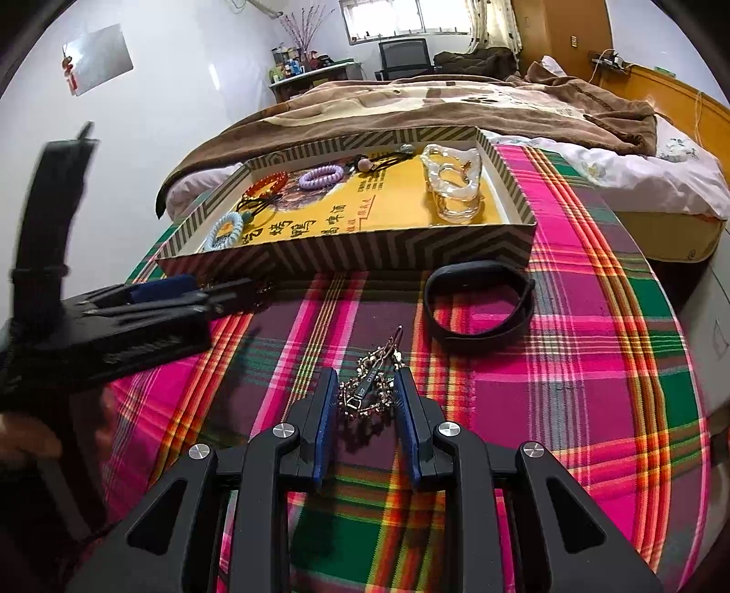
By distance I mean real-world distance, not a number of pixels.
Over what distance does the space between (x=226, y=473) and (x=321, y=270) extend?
0.502ft

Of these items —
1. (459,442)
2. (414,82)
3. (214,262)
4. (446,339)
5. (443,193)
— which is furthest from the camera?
(414,82)

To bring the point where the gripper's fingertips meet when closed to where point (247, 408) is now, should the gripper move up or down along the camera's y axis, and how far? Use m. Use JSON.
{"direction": "down", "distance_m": 0.021}

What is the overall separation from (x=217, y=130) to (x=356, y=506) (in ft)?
6.817

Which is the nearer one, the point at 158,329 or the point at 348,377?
the point at 158,329

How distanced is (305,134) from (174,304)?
72.4 centimetres

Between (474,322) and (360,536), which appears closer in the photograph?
(360,536)

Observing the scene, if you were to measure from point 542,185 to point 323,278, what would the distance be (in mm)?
239

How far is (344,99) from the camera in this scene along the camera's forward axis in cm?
78.8

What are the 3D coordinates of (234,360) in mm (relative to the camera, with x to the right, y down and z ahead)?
(-82, 35, 165)

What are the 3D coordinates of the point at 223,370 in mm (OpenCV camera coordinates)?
(-89, 41, 161)

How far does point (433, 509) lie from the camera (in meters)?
0.091

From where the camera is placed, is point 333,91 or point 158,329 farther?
point 333,91

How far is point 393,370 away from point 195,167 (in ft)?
2.637

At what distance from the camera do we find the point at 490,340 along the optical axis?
4.93 inches

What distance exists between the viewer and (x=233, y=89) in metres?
1.446

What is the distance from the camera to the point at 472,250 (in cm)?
15.9

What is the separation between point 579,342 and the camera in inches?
4.78

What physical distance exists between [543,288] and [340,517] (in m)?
0.170

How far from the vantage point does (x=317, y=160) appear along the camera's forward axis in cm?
34.7

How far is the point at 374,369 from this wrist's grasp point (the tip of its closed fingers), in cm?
1.0

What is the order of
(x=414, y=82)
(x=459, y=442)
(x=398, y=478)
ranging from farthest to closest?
1. (x=414, y=82)
2. (x=398, y=478)
3. (x=459, y=442)

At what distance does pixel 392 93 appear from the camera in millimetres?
826

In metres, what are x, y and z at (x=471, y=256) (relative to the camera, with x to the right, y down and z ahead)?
(0.067, -0.031, 0.163)

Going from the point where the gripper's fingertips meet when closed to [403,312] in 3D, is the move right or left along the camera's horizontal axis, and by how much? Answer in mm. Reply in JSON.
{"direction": "right", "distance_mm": 22}

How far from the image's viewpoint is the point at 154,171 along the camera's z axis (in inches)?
42.12

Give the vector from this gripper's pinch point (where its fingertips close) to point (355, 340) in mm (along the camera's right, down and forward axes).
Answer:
(-5, -18, 28)
